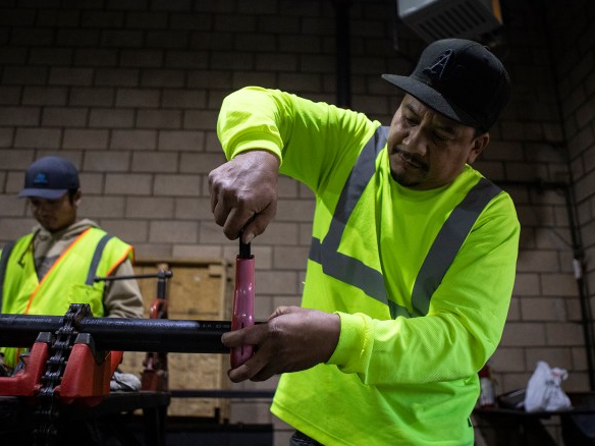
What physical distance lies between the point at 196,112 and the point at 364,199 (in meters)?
3.55

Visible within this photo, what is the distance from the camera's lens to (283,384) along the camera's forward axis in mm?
1338

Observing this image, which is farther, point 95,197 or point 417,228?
point 95,197

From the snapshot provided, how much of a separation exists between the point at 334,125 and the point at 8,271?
210 centimetres

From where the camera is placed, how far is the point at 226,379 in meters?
3.93

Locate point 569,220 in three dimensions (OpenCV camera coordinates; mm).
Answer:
(2278, -21, 4475)

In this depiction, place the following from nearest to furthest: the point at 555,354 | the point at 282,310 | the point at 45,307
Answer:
1. the point at 282,310
2. the point at 45,307
3. the point at 555,354

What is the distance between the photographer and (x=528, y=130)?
184 inches

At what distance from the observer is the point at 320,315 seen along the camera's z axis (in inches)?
36.4

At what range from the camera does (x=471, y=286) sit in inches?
45.1

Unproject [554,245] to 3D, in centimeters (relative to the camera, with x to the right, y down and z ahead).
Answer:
(213, 19, 442)

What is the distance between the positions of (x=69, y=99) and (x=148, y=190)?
1.09 m

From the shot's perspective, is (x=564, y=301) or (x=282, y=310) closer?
(x=282, y=310)

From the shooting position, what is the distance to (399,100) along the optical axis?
460 cm

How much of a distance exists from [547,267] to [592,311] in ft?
1.54

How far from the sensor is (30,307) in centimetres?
254

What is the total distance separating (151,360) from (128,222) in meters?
1.86

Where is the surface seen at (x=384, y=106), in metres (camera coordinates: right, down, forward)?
(0.75, -1.01, 4.66)

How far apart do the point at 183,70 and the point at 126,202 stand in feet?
4.10

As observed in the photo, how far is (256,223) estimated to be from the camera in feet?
3.14

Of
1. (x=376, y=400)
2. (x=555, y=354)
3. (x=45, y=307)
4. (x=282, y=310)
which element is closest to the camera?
(x=282, y=310)

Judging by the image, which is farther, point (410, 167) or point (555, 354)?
point (555, 354)

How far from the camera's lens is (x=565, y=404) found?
3417 millimetres
